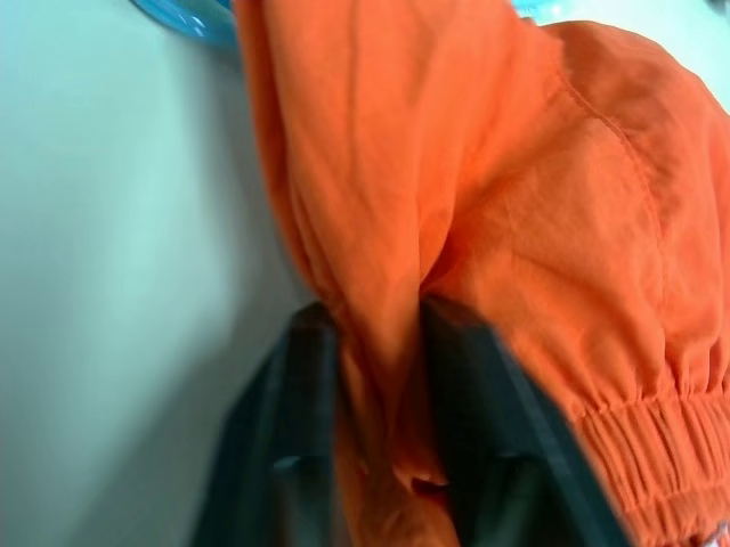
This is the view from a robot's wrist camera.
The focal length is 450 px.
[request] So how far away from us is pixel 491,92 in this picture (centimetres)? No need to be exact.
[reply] 11 centimetres.
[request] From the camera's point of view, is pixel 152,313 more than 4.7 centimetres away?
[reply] Yes.
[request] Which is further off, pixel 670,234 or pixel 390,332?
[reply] Pixel 670,234.
